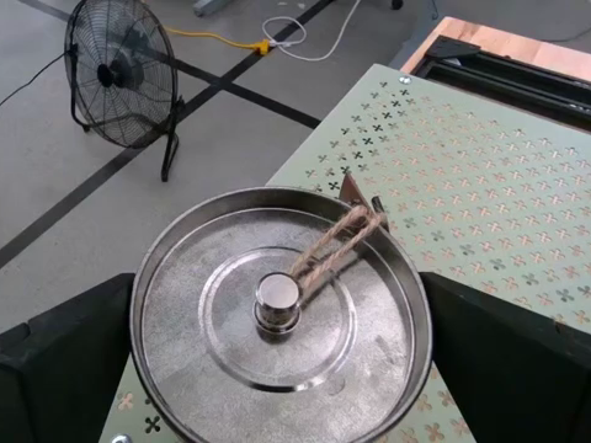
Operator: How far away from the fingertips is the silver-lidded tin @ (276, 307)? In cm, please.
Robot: About 1.4 cm.
